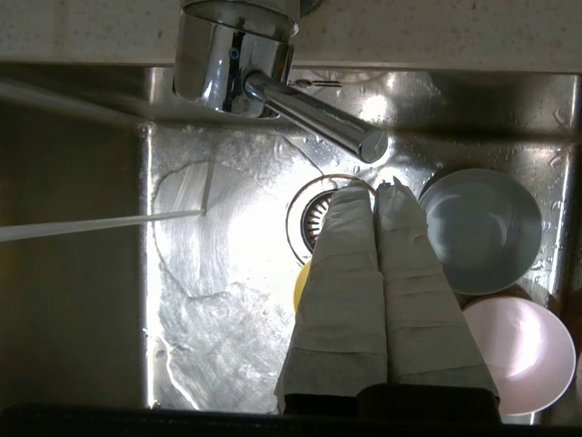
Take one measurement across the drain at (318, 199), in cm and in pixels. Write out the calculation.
Physical size: about 9.3 cm
Edge pixels: (290, 246), (334, 175)
Size in the image = sqrt((334 - 290)^2 + (246 - 175)^2) = 84 px
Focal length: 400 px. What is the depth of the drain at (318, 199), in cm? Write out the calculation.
Depth = focal length * physical size / size in the image = 400 * 9.3 / 84 = 44.3 cm
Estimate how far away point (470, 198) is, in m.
0.371
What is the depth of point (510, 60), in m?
0.187
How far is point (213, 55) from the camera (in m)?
0.144
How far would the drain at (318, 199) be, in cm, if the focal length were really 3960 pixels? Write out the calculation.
Depth = focal length * physical size / size in the image = 3960 * 9.3 / 84 = 438.4 cm
